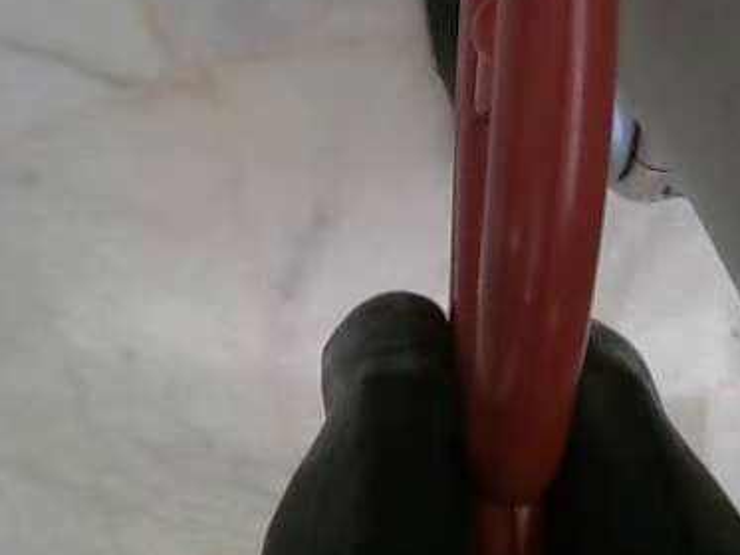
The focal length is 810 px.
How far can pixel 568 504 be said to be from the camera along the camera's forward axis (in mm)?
64

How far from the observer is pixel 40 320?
0.64 meters

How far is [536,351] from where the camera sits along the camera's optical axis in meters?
0.06

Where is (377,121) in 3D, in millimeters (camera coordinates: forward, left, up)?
(576, -6, 111)

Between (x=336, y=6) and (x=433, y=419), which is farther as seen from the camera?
(x=336, y=6)

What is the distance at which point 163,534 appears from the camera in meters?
0.69

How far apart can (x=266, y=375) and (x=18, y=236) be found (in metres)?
0.21

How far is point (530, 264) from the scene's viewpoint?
0.06m

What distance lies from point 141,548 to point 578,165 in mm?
704

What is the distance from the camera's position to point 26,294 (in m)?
0.63

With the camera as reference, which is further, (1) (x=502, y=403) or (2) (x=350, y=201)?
(2) (x=350, y=201)

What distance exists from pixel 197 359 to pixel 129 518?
0.511 feet

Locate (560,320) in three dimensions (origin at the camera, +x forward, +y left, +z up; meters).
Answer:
(0.061, -0.015, -0.003)

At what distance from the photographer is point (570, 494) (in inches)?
2.53

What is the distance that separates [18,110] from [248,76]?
17.1 cm

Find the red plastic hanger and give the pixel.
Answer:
(534,139)

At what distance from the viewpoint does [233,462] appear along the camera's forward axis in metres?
0.66

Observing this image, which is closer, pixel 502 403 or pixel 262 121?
pixel 502 403
